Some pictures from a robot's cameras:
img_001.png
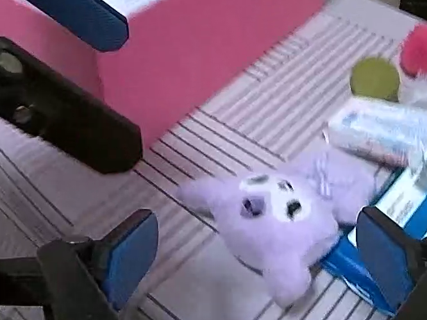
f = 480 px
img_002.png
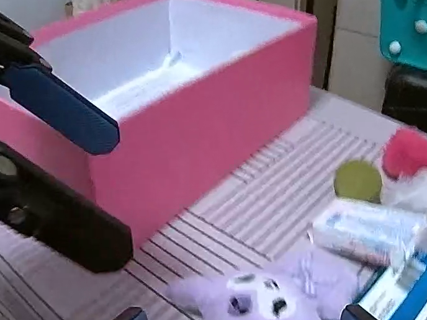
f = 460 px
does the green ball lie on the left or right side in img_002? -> right
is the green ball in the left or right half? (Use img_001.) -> right
